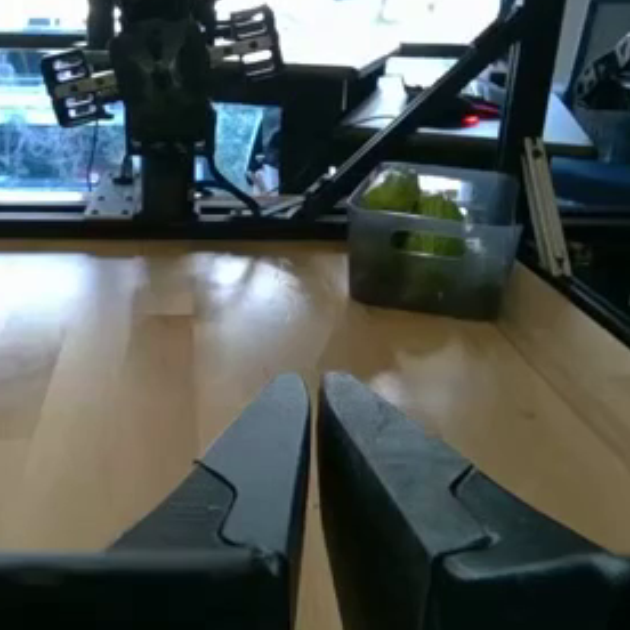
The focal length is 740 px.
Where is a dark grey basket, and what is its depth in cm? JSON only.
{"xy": [453, 286], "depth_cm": 59.7}
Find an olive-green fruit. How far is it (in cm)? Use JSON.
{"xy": [391, 195], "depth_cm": 65.7}
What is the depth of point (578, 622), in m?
0.036
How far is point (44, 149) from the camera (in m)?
3.456
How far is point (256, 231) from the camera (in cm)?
78.7
